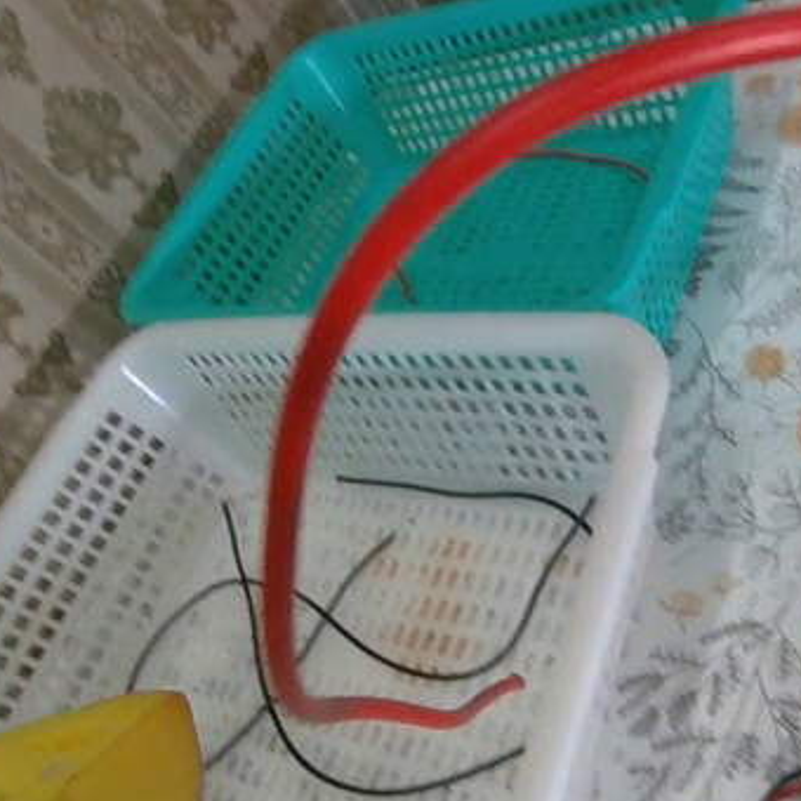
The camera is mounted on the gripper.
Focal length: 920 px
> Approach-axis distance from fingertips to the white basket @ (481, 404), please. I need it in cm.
30.9 centimetres in the pointing direction.
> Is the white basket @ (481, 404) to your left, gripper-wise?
Yes
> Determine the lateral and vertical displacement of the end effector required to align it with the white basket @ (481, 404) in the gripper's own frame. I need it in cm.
Move the gripper 3.0 centimetres to the left and 11.7 centimetres down.
